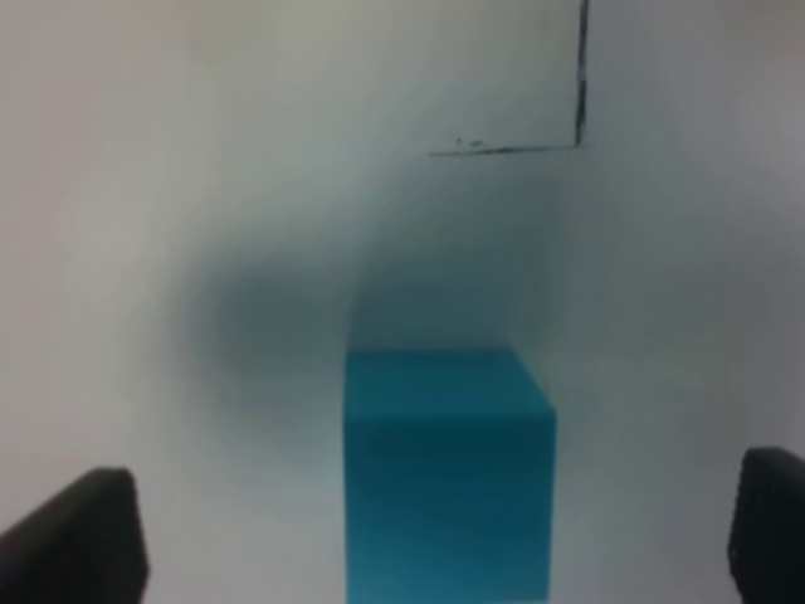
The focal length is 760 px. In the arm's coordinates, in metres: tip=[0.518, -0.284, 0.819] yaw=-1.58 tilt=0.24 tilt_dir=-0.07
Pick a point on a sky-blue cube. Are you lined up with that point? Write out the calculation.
Sky-blue cube: pixel (447, 452)
Going straight down, the gripper lands at: (413, 451)
Gap right in the image ≈ 0.006 m
Gap up in the image ≈ 0.000 m
Image right, in the arm's axes = (cos(yaw), sin(yaw)) = (cos(-1.58), sin(-1.58)) = (-0.009, -1.000)
Image up, in the arm's axes = (-sin(yaw), cos(yaw)) = (1.000, -0.009)
Move = gap right · image right + gap up · image up = 0.006 · (-0.009, -1.000) + 0.000 · (1.000, -0.009) = (0.000, -0.006) m
New position = tip + move = (0.518, -0.284) + (0.000, -0.006) = (0.518, -0.290) m
Distance to move = √(0.000² + (-0.006)²) = 0.006 m
Lined up (within 0.02 m)? 0.006 < 0.02, so yes
